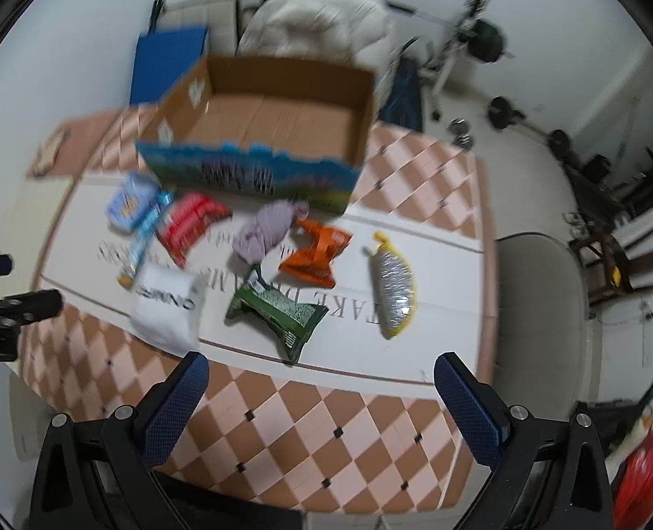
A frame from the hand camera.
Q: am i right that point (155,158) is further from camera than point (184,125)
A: no
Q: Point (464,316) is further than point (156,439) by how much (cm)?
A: 32.0
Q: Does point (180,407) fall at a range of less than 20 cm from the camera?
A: yes
